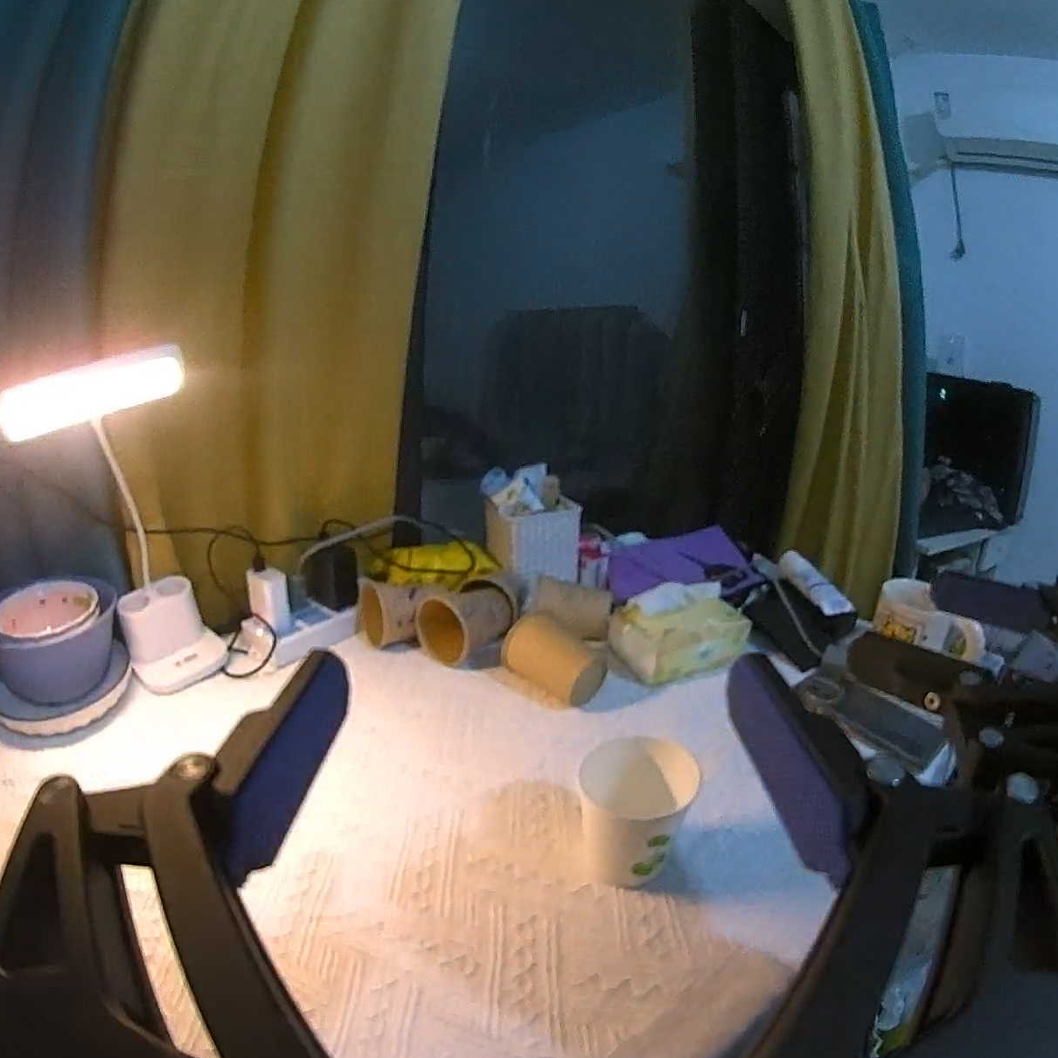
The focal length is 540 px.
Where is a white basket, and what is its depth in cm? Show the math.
Position in the image: (530, 546)
Edge pixels: (486, 539), (579, 539)
Span in pixels = 579 - 486 = 93 px
Real span ~ 11.9 cm
Depth = focal length * real span / span in pixels = 540 * 11.9 / 93 = 69.1 cm
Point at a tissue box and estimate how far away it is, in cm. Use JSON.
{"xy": [700, 636], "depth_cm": 50.0}
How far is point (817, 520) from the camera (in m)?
1.101
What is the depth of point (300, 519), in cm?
55.8
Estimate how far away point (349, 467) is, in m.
0.575
